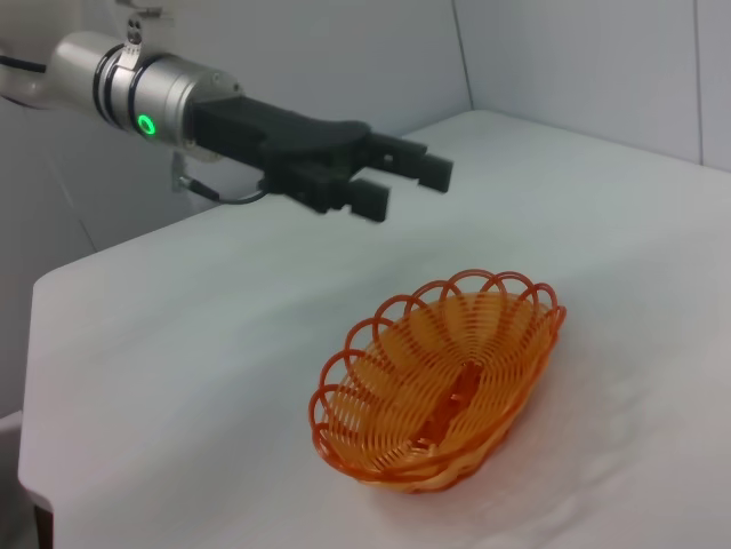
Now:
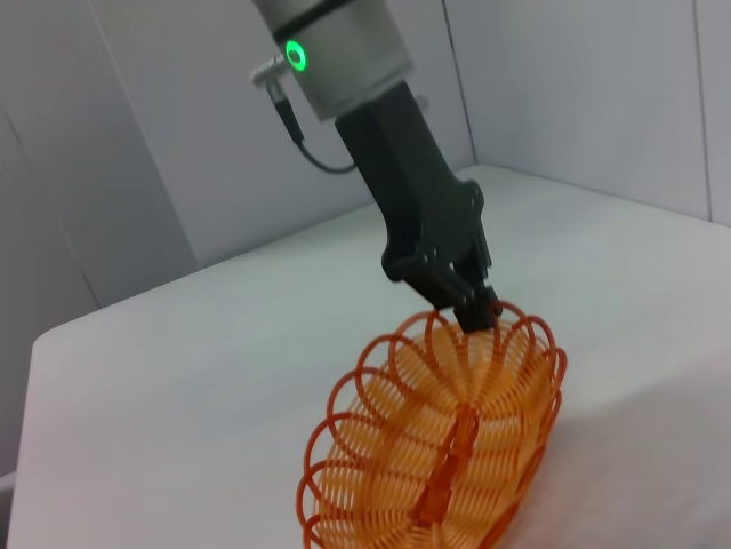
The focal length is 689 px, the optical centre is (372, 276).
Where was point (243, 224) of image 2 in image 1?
[240, 169]
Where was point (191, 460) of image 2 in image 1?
[193, 393]
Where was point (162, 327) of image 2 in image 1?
[161, 269]
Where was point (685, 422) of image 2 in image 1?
[669, 355]
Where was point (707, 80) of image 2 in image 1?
[704, 22]
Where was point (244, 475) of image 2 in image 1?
[245, 406]
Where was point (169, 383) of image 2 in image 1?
[170, 322]
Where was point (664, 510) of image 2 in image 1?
[645, 434]
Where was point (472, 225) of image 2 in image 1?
moved
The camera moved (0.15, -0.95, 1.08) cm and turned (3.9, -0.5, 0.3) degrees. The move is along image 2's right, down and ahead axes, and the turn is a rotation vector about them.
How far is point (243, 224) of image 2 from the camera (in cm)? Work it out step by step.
Match in image 1: (240, 169)
Lens distortion: small
Without the rotation = (240, 169) rotated by (-3.9, 0.5, -0.3) degrees = (247, 217)
Parallax in y = 217 - 224 = -7 px, too small to triangulate
Estimated depth ≈ 87.5 cm
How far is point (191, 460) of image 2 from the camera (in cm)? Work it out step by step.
Match in image 1: (193, 393)
Lens distortion: small
Without the rotation = (193, 393) rotated by (-3.9, 0.5, -0.3) degrees = (198, 443)
Parallax in y = 443 - 460 = -17 px
Pixels from centre = 443 - 276 = 167 px
Depth = (focal length * move down - pixels from centre * move ahead) / parallax = (689 * (-0.95) - 167 * 1.08) / (-17) = (-654.55 - 180.36) / (-17) = -834.91 / (-17) = 49.1 cm
